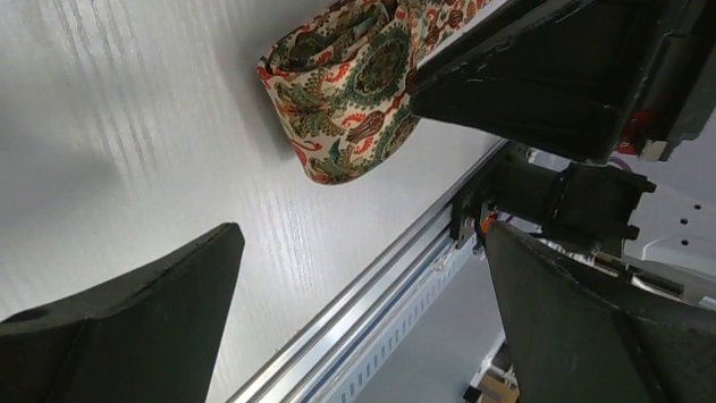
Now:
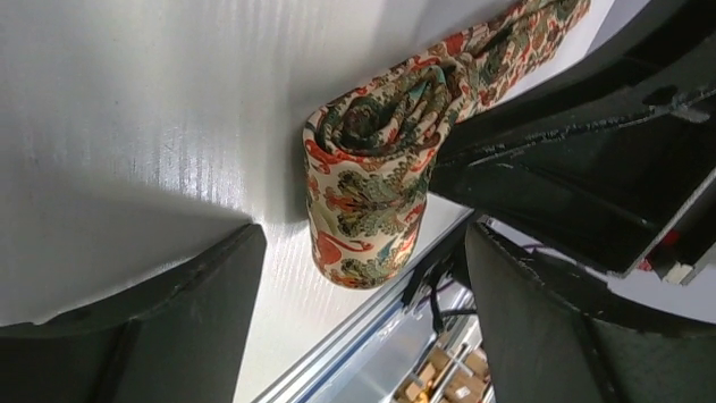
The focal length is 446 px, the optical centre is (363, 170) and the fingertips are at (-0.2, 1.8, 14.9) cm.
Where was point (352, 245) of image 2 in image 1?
[306, 145]
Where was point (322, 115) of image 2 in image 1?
[273, 49]
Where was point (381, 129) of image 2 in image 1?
[316, 53]
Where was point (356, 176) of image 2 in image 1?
[283, 86]
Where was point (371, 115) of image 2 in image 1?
[316, 45]
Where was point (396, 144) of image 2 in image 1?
[323, 62]
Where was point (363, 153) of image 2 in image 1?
[294, 70]
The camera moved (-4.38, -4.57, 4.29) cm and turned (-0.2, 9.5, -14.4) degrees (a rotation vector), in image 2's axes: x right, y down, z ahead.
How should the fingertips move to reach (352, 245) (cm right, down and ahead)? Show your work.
Same point in image 1: (306, 145)
Lens distortion: small
Without the rotation = (306, 145) rotated by (0.2, -9.5, 14.4) degrees = (238, 119)
Shift in y = 119 - 245 = -126 px
Pixels from centre = 119 - 170 = -51 px
Depth = (focal length * move down - pixels from centre * move ahead) / shift = (446 * (-4.57) - (-51) * 4.29) / (-126) = (-2038.22 - (-218.79)) / (-126) = -1819.43 / (-126) = 14.4 cm
Right of the camera = (x - centre x) * depth / focal length = (352 - 363) * 14.4 / 446 = -0.4 cm
Down from the camera = (y - centre y) * depth / focal length = (245 - 170) * 14.4 / 446 = 2.4 cm
From the fingertips = (right, down, depth) - fingertips = (-0.4, 2.4, 14.4) - (-0.2, 1.8, 14.9) = (-0.2, 0.6, -0.5) cm
Between the fingers? yes
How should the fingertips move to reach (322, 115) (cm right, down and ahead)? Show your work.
Same point in image 1: (273, 49)
Lens distortion: small
Without the rotation = (273, 49) rotated by (0.2, -9.5, 14.4) degrees = (229, 13)
Shift in y = 13 - 115 = -102 px
Pixels from centre = 13 - 170 = -157 px
Depth = (focal length * move down - pixels from centre * move ahead) / shift = (446 * (-4.57) - (-157) * 4.29) / (-102) = (-2038.22 - (-673.53)) / (-102) = -1364.69 / (-102) = 13.4 cm
Right of the camera = (x - centre x) * depth / focal length = (322 - 363) * 13.4 / 446 = -1.2 cm
Down from the camera = (y - centre y) * depth / focal length = (115 - 170) * 13.4 / 446 = -1.7 cm
From the fingertips = (right, down, depth) - fingertips = (-1.2, -1.7, 13.4) - (-0.2, 1.8, 14.9) = (-1.0, -3.5, -1.5) cm
Between the fingers? no
